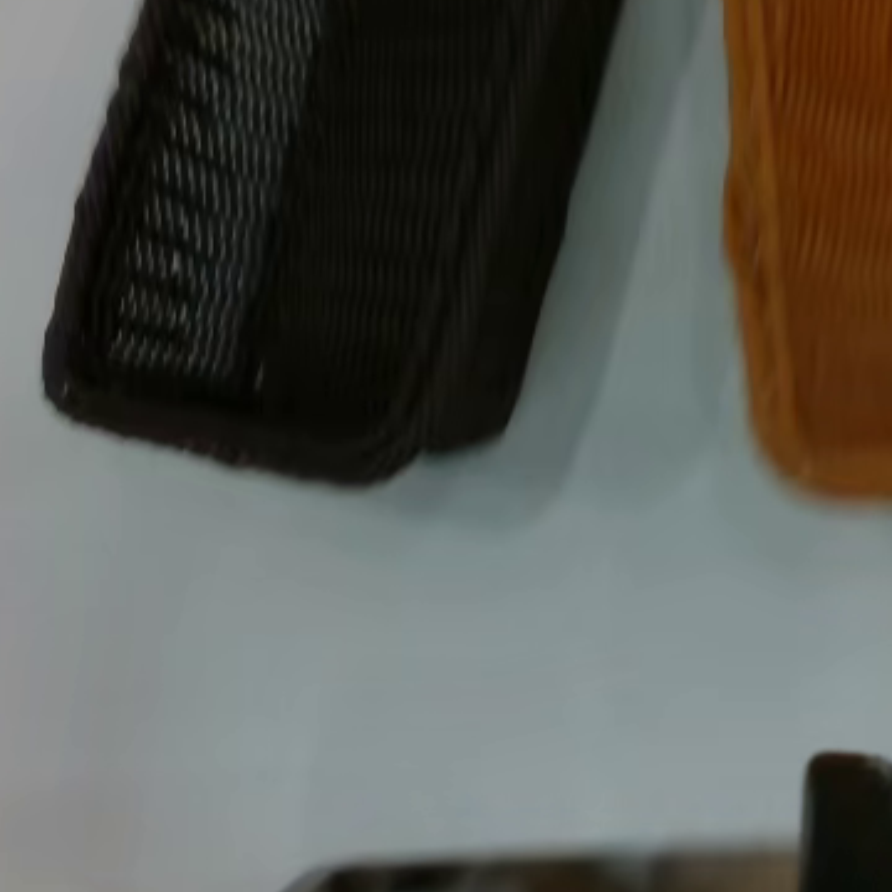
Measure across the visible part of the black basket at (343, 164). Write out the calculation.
True size ≈ 19.2 cm
Edges: (119, 75), (570, 192)
Apparent size = √((570 - 119)² + (192 - 75)²) = 466 px
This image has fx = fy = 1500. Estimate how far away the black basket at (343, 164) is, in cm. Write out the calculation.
Distance from the camera = focal length × true size / apparent size = 1500 × 19.2 / 466 = 61.8 cm
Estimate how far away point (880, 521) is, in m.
0.514
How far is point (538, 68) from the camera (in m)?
0.524
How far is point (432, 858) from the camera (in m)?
0.573
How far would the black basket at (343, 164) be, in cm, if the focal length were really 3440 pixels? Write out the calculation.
Distance from the camera = focal length × true size / apparent size = 3440 × 19.2 / 466 = 141.7 cm
